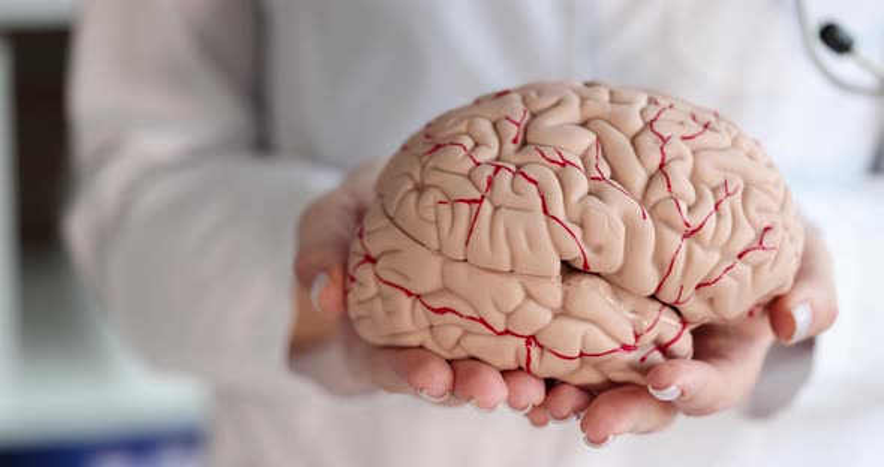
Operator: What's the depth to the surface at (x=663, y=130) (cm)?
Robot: Approximately 63.2 cm
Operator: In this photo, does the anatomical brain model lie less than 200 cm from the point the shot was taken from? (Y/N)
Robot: Y
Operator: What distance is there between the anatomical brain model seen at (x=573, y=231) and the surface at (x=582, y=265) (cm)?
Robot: Approximately 1.4 cm
